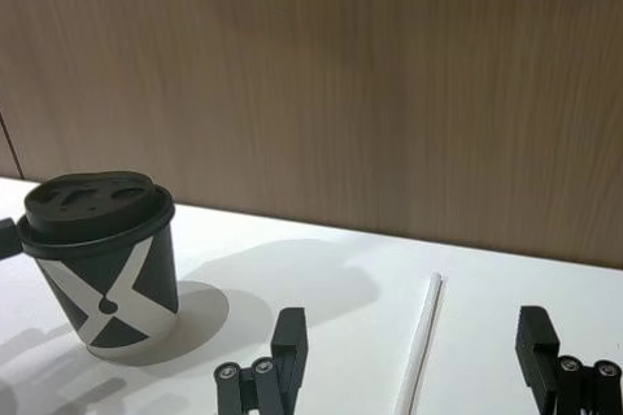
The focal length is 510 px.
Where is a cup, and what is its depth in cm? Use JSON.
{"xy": [94, 230], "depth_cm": 28.6}
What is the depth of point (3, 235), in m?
0.284
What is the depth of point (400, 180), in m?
0.445
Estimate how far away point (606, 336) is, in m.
0.347
